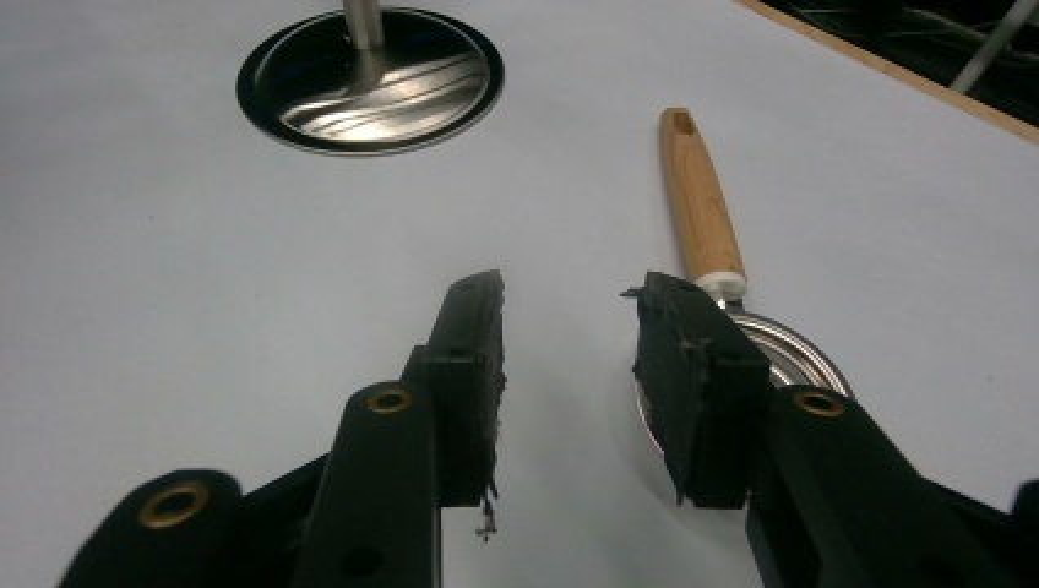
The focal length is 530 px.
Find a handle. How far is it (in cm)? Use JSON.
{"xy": [697, 209], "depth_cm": 22.3}
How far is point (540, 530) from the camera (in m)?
0.163
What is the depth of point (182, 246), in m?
0.223
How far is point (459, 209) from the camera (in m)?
0.242
